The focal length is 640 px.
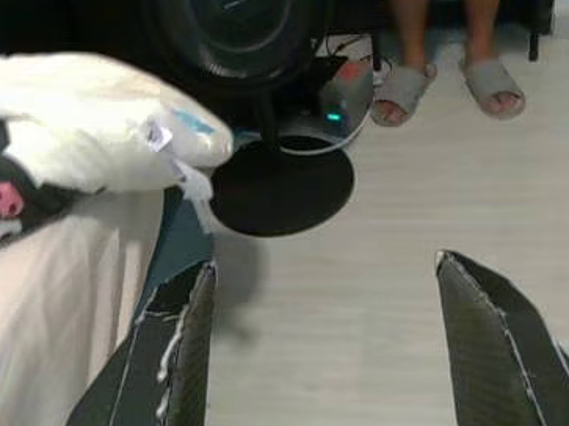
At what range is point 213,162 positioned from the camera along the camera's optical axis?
0.88 m

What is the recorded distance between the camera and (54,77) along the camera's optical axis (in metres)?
0.90

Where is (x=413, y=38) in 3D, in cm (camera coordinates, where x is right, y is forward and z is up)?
(31.1, 153.8, 42.5)

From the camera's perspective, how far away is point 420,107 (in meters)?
1.58

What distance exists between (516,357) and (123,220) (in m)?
0.80

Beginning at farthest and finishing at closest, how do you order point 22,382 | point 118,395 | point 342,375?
point 342,375 > point 22,382 > point 118,395

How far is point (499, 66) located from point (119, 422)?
160.8 centimetres

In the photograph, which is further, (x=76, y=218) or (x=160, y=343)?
(x=76, y=218)

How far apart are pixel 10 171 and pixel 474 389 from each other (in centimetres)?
70.1

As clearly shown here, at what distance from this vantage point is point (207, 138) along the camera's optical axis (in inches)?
34.03

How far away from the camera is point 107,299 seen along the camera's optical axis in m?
0.79

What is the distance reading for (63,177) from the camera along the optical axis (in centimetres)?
72.9

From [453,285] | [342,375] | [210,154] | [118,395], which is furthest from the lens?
[342,375]

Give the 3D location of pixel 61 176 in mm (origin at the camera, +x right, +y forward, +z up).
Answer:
(-254, 727, 42)

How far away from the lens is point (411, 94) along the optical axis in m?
1.55

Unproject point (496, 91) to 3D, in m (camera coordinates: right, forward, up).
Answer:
(0.499, 1.502, 0.287)

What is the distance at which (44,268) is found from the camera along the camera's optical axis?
0.72 m

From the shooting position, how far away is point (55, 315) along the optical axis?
0.71 metres

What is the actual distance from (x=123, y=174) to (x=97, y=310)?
167 mm

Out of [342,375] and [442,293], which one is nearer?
[442,293]

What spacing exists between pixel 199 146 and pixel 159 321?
76.3cm

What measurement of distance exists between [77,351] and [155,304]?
0.69 meters
